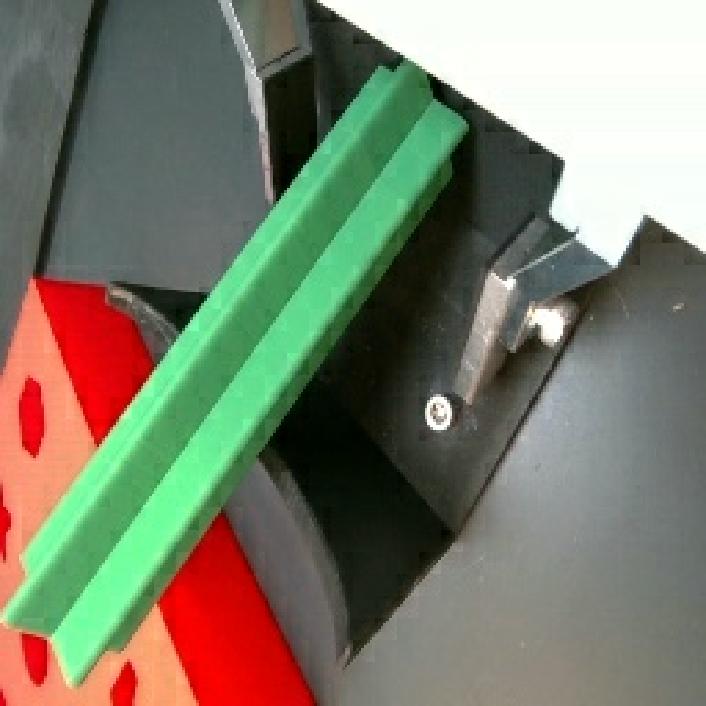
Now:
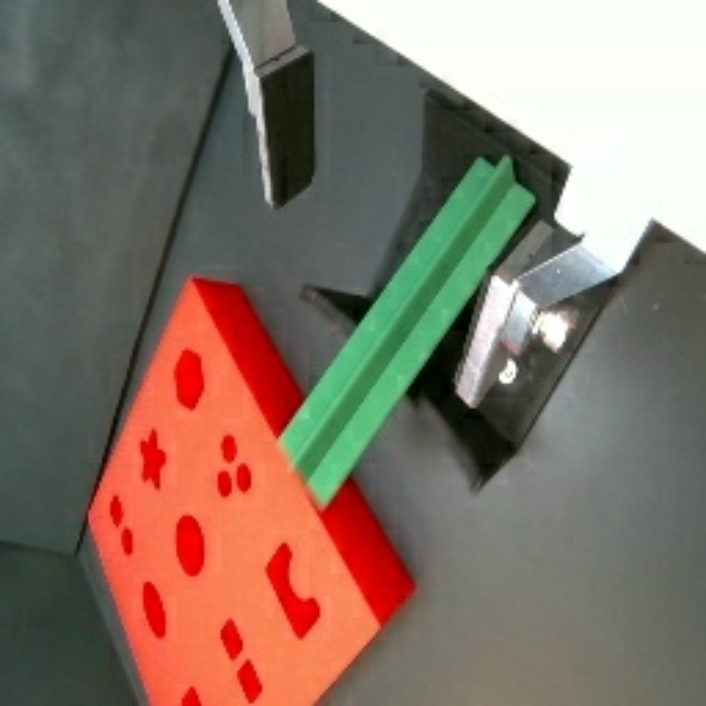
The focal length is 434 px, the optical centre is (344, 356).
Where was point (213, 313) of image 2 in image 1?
[58, 325]
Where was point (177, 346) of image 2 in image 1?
[21, 371]
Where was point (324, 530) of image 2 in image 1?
[172, 648]
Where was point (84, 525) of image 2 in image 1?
out of view
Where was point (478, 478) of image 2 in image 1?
[349, 640]
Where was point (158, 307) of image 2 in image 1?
hidden
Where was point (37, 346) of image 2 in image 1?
out of view
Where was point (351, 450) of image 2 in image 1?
[131, 576]
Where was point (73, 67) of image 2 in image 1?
out of view
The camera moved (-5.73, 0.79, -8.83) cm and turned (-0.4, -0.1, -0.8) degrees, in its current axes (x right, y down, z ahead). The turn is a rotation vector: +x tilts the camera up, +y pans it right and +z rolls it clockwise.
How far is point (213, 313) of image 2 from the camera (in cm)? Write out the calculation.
Same point in image 1: (58, 325)
Lens distortion: small, but non-square pixels can throw off triangulation
Depth by eye ≈ 32.0 cm
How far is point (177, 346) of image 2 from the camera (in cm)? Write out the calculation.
Same point in image 1: (21, 371)
Lens distortion: small
Without the rotation = (21, 371) rotated by (0.4, 0.1, 0.8) degrees = (22, 363)
Shift in x = 22 − 177 = -155 px
Pixels from centre = 22 − 344 = -322 px
Depth = (focal length × move right − pixels from centre × move ahead) ÷ shift = (434 × (-5.73) − (-322) × (-8.83)) ÷ (-155) = (-2486.82 − 2843.26) ÷ (-155) = -5330.08 ÷ (-155) = 34.4 cm
